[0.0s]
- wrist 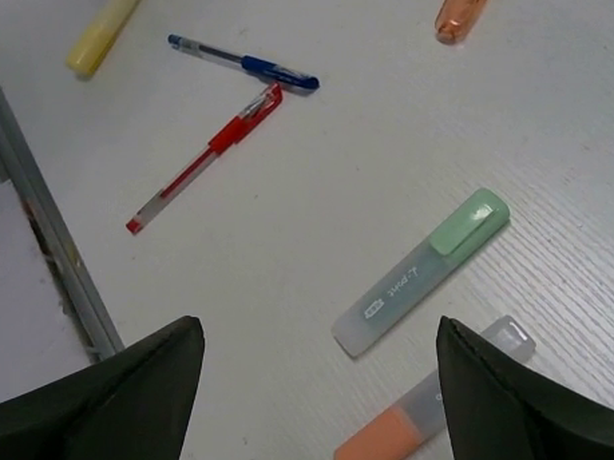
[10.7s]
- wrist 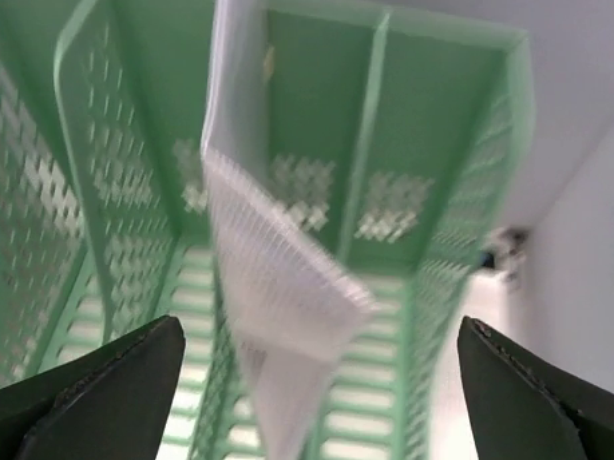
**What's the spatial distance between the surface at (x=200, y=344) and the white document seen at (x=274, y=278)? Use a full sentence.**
The 3D distance between the surface at (x=200, y=344) and the white document seen at (x=274, y=278) comes to 32.9 cm.

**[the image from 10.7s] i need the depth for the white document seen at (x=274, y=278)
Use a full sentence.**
The distance from the camera to the white document seen at (x=274, y=278) is 17.3 cm.

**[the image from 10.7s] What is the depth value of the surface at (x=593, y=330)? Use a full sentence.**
The estimated depth of the surface at (x=593, y=330) from the camera is 40.7 cm.

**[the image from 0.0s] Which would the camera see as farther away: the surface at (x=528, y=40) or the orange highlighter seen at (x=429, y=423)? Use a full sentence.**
In terms of distance to the camera, between the surface at (x=528, y=40) and the orange highlighter seen at (x=429, y=423) the larger belongs to the surface at (x=528, y=40).

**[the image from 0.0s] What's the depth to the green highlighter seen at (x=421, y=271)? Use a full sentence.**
Along the camera's viewing axis, the green highlighter seen at (x=421, y=271) is 28.1 cm out.

